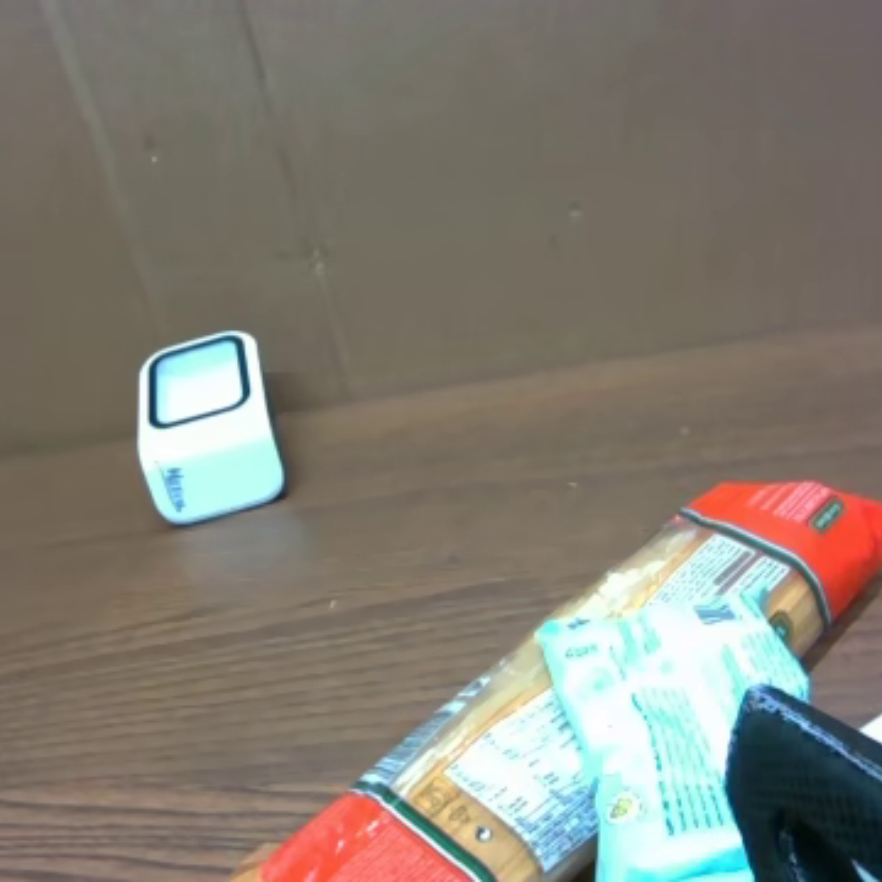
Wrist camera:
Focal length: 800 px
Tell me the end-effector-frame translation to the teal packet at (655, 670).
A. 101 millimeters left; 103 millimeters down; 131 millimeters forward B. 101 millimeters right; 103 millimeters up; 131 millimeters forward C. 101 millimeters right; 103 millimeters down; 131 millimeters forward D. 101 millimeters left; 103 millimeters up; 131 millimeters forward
C
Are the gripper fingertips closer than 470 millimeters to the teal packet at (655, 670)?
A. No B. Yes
B
